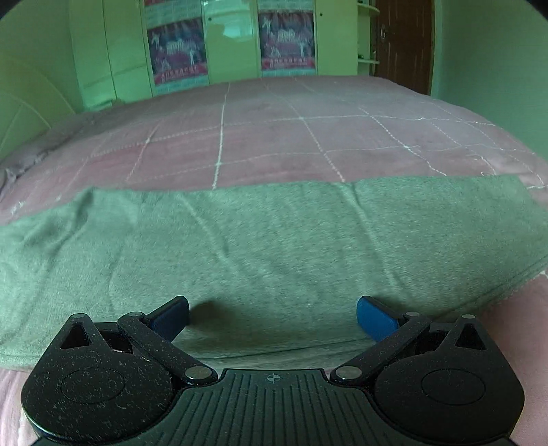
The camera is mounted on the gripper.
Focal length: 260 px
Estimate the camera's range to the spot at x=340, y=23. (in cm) It's roughly 131.0 cm from the lens.
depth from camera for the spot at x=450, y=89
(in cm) Close to 184.9 cm.
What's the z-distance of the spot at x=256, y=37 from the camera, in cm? Roughly 132.9 cm.
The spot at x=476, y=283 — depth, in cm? The depth is 14.3 cm.
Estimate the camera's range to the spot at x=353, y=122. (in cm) That's 43.0 cm.
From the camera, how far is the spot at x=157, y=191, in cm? Approximately 27.5 cm.
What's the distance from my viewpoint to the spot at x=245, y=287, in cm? The camera is 16.3 cm from the spot at x=245, y=287.
